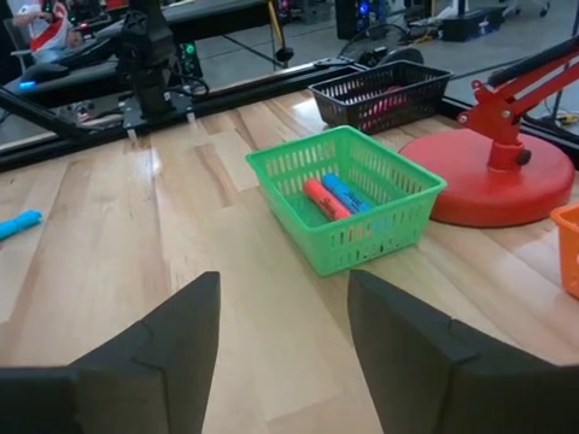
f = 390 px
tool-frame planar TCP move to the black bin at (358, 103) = Right: 12.2 centimetres and up: 2.3 centimetres.
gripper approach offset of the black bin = 40.2 centimetres.
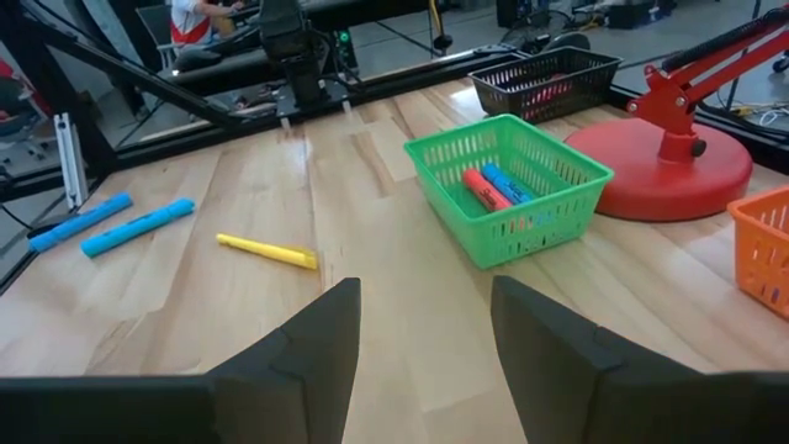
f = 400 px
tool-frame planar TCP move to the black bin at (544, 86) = Right: 17.0 centimetres and up: 4.4 centimetres.
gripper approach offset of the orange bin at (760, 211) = 12.2 centimetres.
